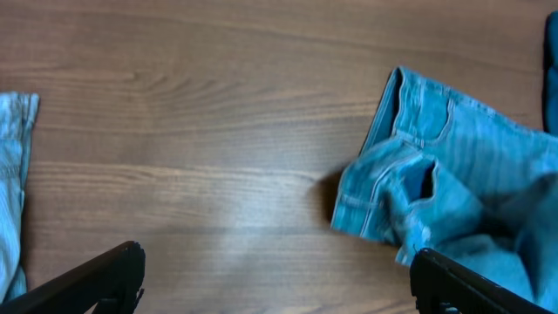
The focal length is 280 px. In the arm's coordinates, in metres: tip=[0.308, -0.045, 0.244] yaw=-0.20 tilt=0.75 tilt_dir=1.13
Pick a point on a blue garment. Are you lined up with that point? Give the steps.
Blue garment: pixel (448, 186)
Going straight down, the gripper lands at: (231, 241)
Error right in the image ≈ 0.244 m
Error up in the image ≈ 0.065 m
Image right, in the arm's axes = (cos(yaw), sin(yaw)) = (cos(-0.20), sin(-0.20)) = (0.980, -0.199)
Image up, in the arm's axes = (-sin(yaw), cos(yaw)) = (0.199, 0.980)
Move = error right * image right + error up * image up = 0.244 * (0.980, -0.199) + 0.065 * (0.199, 0.980) = (0.252, 0.015) m
Goal = tip + move = (0.308, -0.045) + (0.252, 0.015) = (0.560, -0.030) m
Distance to move = sqrt(0.252^2 + 0.015^2) = 0.252 m
Lined up (within 0.02 m)? 0.252 >= 0.02, so no
